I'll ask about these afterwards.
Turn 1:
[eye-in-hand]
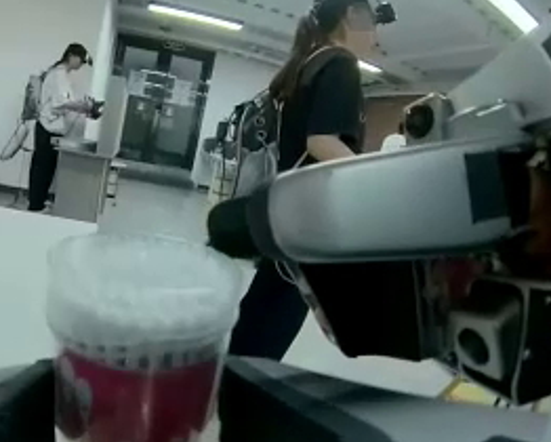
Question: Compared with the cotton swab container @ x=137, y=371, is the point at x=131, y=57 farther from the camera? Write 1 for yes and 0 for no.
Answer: 1

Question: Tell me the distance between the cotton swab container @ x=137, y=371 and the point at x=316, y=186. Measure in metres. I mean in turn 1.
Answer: Approximately 0.060 metres.

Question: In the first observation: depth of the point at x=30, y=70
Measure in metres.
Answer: Somewhere near 2.278 metres.

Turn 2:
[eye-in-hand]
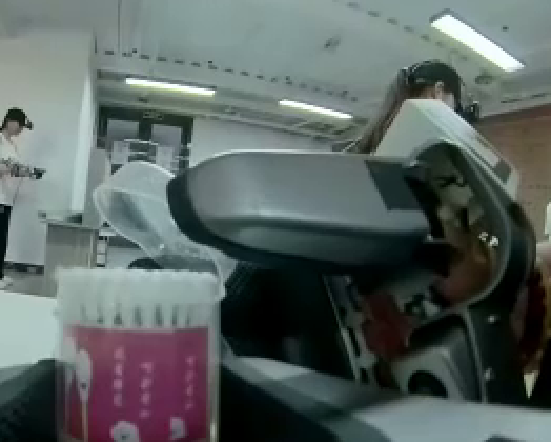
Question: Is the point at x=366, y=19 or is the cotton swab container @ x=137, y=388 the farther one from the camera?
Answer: The point at x=366, y=19, I'd say.

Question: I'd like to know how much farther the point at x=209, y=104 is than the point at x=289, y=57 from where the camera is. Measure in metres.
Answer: That's about 1.165 metres.

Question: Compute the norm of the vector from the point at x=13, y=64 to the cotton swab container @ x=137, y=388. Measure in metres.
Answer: Straight line: 3.837 metres.

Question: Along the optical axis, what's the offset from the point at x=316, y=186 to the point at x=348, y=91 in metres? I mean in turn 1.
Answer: I'd say 0.855 metres.

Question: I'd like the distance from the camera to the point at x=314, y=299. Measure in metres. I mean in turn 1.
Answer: Maybe 0.153 metres.

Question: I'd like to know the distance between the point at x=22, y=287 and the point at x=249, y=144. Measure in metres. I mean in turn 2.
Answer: About 4.412 metres, straight-line.

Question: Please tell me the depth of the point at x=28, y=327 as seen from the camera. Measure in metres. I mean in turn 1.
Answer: I'd estimate 0.237 metres.

